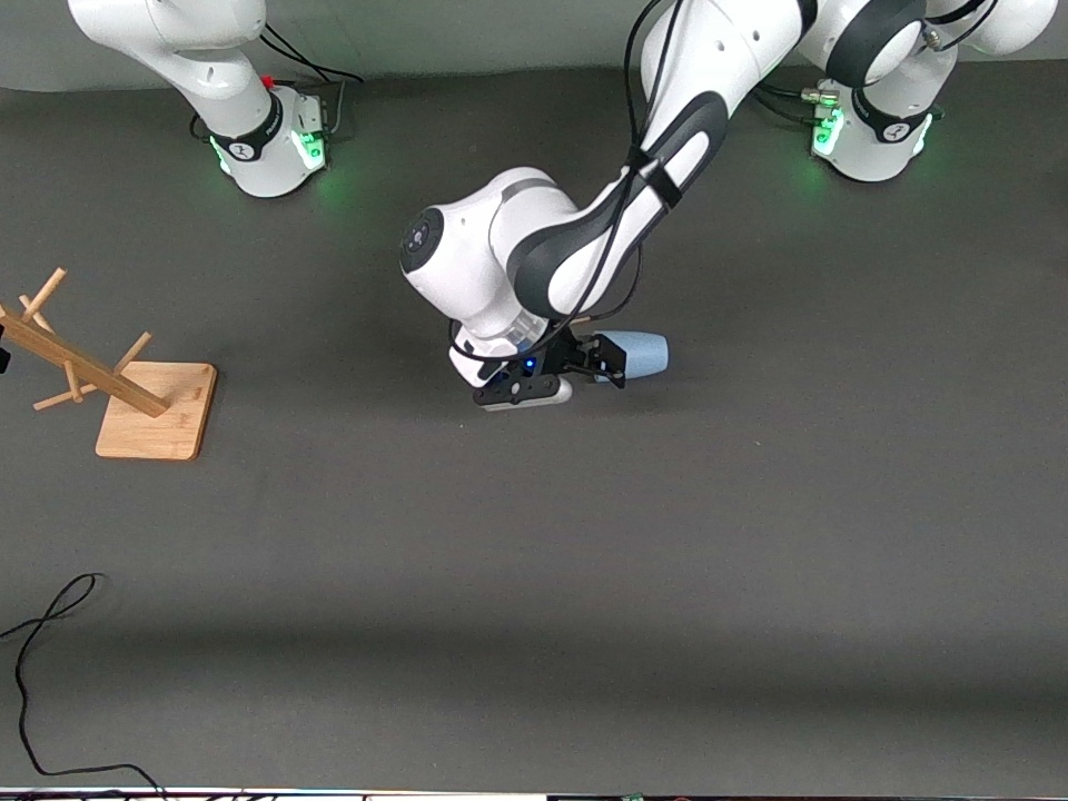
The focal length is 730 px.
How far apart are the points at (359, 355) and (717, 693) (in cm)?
72.5
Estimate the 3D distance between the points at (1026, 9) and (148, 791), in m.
1.465
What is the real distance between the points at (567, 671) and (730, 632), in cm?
22.7
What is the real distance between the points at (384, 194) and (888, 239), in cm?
85.0
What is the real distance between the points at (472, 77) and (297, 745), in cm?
113.8
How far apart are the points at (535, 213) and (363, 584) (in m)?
0.616
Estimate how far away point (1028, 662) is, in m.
0.953
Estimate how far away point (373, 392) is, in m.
1.131
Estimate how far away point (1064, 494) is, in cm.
102.7
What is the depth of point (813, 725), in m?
0.940
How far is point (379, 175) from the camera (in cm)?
127.5
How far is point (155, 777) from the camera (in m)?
0.952
